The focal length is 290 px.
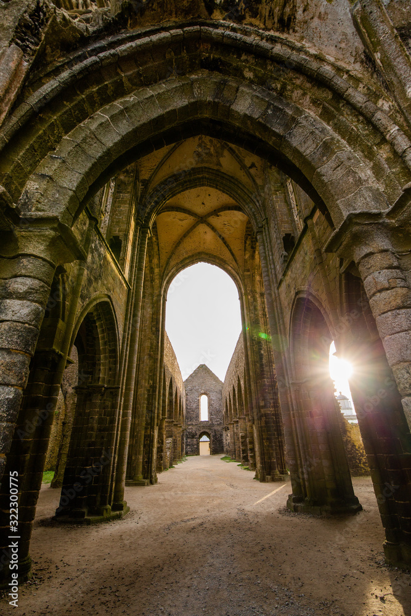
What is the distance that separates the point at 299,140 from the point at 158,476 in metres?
12.3

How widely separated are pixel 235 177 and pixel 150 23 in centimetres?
561

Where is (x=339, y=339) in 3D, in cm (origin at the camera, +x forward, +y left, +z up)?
(425, -196, -47)

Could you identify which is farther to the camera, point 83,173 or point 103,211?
point 103,211

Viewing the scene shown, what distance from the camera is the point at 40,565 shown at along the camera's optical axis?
10.8 ft

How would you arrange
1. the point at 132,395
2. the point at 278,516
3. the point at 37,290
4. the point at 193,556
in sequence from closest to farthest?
the point at 37,290 < the point at 193,556 < the point at 278,516 < the point at 132,395

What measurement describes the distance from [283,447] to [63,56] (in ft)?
35.2

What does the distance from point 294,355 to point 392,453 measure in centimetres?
305

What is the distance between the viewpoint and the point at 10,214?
91.1 inches

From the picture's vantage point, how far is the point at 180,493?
7688 mm

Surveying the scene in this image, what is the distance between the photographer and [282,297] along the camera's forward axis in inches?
280

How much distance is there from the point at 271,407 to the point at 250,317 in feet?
12.0

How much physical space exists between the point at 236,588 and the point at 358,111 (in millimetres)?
4705

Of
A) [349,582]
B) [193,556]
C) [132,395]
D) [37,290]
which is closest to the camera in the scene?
[37,290]

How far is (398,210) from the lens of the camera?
7.76 feet

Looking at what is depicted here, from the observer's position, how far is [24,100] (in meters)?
2.74

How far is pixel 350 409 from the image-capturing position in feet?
133

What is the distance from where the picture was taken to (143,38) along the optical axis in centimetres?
347

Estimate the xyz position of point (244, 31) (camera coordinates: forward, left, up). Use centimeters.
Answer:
(361, -49, 346)

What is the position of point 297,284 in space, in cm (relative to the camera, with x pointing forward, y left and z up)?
(604, -191, 48)

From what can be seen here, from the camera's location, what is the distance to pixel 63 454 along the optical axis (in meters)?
8.86

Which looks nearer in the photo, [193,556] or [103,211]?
[193,556]

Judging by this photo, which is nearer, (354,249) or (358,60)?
(354,249)
